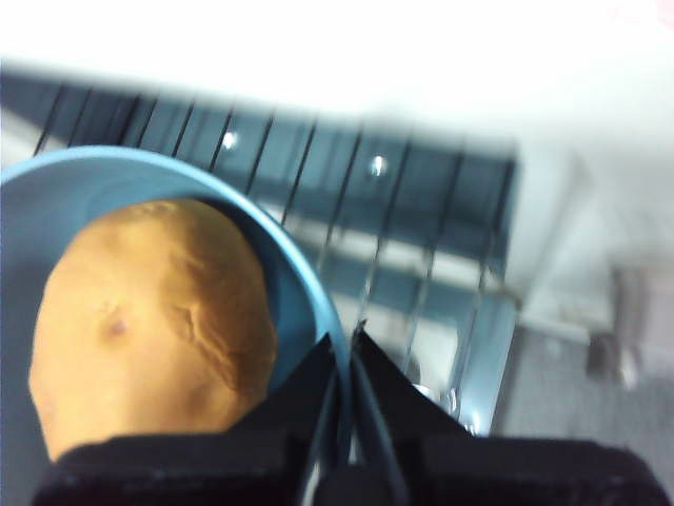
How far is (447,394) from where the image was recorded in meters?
0.246

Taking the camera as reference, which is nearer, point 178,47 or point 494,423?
point 178,47

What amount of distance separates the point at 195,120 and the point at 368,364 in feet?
0.889

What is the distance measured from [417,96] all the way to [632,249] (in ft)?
0.185

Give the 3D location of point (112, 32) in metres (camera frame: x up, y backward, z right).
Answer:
(0.044, -0.096, -0.047)

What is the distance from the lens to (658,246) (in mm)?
91

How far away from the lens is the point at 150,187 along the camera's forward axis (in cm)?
14.0

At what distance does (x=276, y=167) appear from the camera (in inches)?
11.82

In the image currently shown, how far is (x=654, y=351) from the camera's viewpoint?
0.315 ft

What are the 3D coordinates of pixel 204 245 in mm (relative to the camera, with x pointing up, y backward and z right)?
(2, -119, -35)

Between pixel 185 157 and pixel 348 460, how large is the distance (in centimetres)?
26.2

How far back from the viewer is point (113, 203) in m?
0.145

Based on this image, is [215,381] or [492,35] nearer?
[492,35]

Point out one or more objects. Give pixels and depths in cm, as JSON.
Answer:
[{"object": "potato", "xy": [147, 316], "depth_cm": 10.9}]

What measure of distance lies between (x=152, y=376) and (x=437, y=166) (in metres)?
0.204

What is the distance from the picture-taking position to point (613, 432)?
0.229 metres

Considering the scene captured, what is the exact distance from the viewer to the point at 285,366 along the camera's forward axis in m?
0.144

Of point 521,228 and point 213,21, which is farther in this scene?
point 521,228
